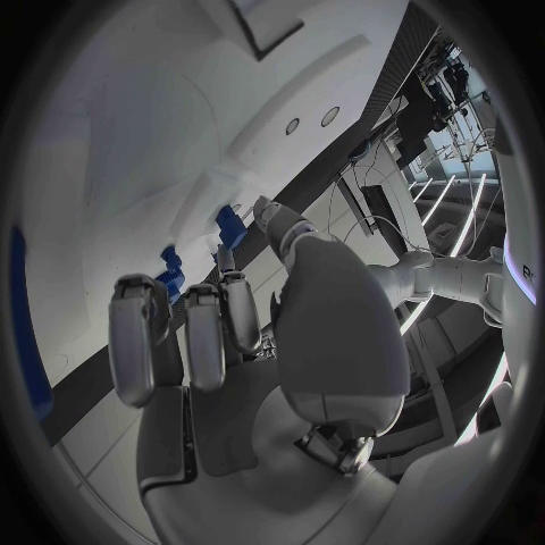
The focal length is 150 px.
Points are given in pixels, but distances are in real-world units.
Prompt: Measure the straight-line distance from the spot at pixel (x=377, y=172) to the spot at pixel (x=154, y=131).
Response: 143.5cm

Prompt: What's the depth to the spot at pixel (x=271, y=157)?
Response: 11.5cm

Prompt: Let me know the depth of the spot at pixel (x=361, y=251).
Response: 126.8cm

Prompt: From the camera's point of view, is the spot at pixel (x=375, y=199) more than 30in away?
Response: No

